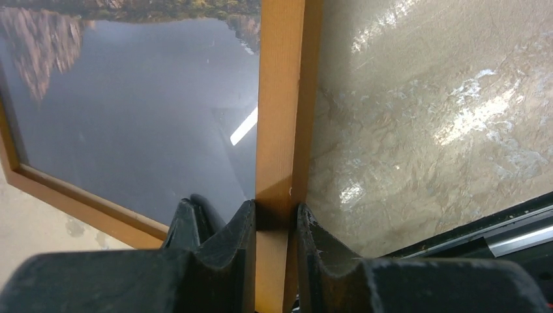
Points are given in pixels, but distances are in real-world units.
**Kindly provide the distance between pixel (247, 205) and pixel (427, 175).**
Around 0.124 metres.

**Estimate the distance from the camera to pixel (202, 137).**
0.170 metres or so.

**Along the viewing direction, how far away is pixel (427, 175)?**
0.187 metres.

